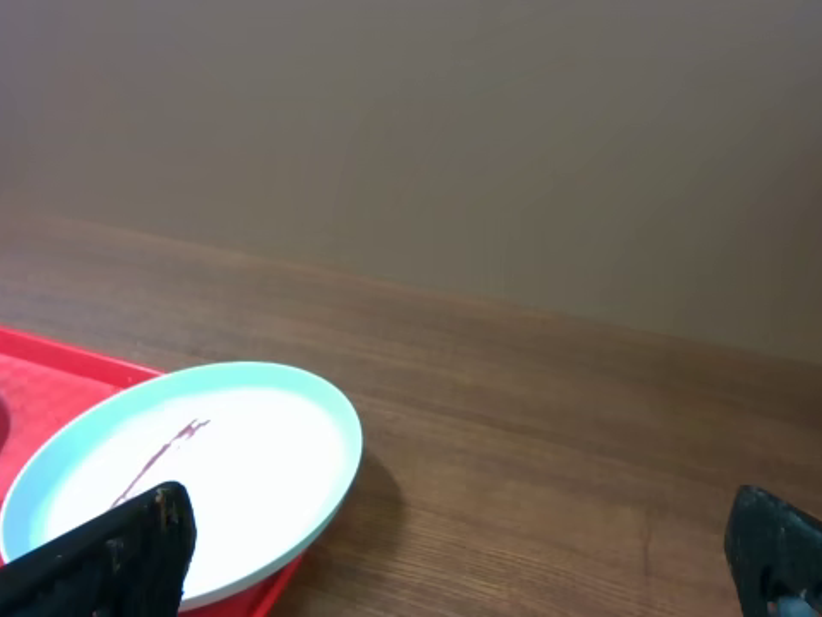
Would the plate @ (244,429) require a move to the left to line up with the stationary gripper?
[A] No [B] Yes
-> A
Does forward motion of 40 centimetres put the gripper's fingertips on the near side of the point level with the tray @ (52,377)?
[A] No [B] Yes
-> A
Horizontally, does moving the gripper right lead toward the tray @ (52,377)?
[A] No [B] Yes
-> A
